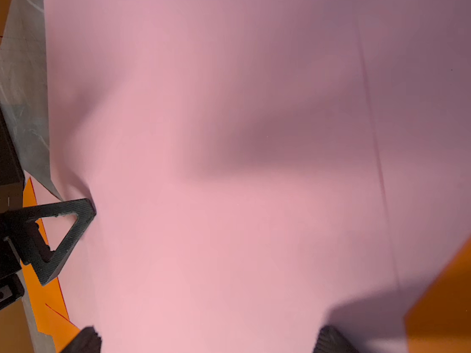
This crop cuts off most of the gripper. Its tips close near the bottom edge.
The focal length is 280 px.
From the viewpoint of this photo, the pink sheet @ x=221, y=108 is 117 millimetres away.
The end effector points straight at the pink sheet @ x=221, y=108 after shifting 4 millimetres to the right and 60 millimetres up.
